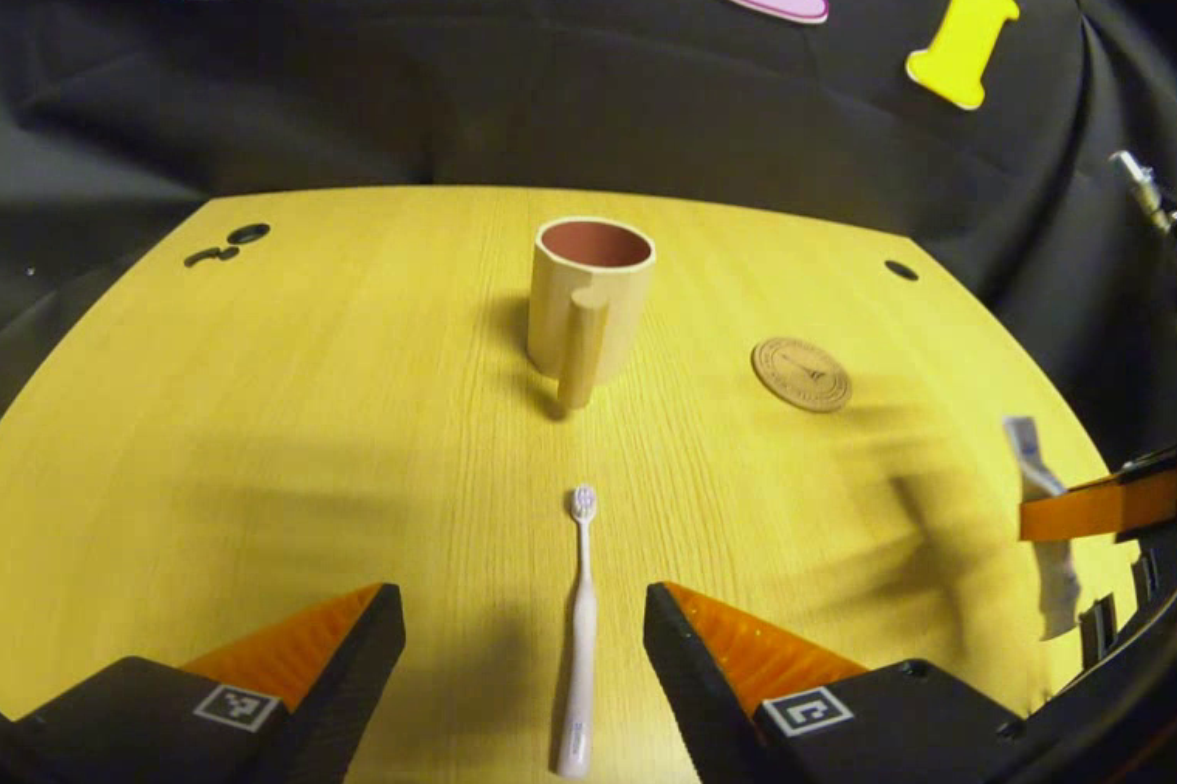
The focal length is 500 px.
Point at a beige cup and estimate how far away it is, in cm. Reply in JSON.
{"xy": [589, 251], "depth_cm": 34.4}
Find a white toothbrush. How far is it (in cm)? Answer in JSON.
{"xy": [575, 732], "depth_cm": 15.9}
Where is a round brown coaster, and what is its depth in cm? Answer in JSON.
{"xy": [796, 367], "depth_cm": 36.9}
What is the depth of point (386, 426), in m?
0.300
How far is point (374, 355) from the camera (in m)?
0.352
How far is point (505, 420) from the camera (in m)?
0.312
